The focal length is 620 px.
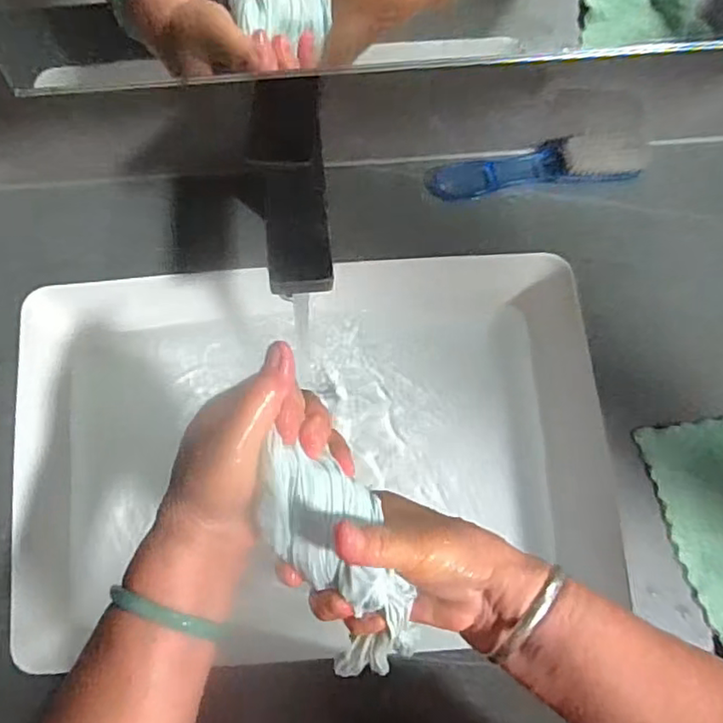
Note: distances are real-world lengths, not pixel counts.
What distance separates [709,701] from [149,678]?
0.30 m

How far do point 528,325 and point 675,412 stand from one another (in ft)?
0.49

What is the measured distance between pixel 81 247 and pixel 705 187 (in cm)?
57.6

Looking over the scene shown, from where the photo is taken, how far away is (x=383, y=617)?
0.36 meters

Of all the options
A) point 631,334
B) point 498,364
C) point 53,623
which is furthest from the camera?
point 498,364

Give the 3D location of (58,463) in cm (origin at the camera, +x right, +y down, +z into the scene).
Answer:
(-28.8, 9.8, 54.5)

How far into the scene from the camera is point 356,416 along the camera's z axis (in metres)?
0.64

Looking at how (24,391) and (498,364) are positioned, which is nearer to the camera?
(24,391)

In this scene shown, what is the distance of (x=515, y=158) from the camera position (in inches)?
24.22

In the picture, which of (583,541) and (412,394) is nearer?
(583,541)

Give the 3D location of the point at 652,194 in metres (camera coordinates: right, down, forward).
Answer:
(0.254, -0.144, 0.610)

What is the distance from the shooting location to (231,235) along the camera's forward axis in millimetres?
580

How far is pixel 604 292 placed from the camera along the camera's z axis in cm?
58.9

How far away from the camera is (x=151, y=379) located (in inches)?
24.55

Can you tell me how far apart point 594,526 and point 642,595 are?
6.3 cm

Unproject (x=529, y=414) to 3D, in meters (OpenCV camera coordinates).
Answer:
(0.157, 0.056, 0.622)

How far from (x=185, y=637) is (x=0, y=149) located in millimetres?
473

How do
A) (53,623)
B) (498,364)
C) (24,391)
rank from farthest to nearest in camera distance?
(498,364) > (24,391) > (53,623)

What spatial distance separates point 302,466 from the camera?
35.4 cm

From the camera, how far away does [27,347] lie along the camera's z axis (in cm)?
53.4

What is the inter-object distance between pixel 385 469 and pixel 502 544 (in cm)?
25.7

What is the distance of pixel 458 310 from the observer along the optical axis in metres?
0.65

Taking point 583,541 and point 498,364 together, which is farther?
point 498,364
